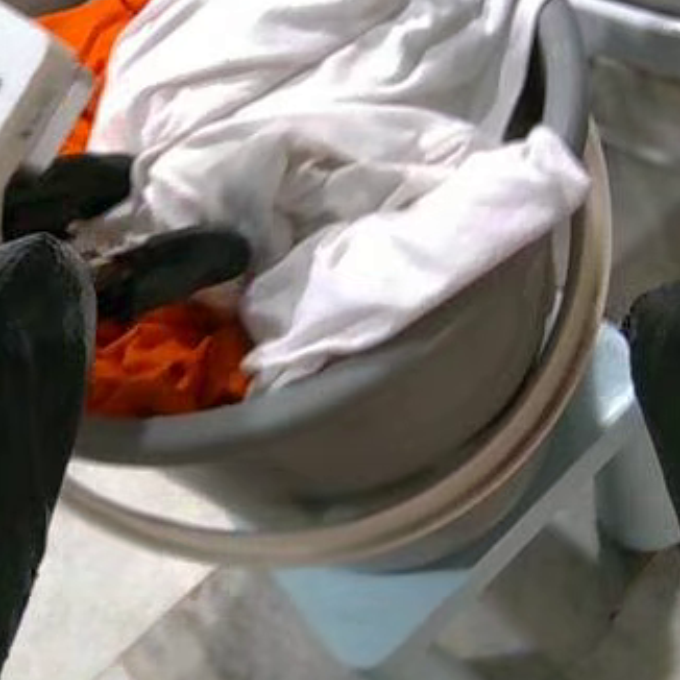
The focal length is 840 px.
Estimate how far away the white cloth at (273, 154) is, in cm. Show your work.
Physical size: about 19.6 cm
Edge pixels: (118, 224), (531, 39)
Size in pixels = sqrt((531 - 118)^2 + (224 - 39)^2) = 453 px
Distance = focal length * physical size / size in pixels = 840 * 19.6 / 453 = 36.3 cm
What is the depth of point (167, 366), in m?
0.355
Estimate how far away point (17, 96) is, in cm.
24.6
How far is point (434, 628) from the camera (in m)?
0.554
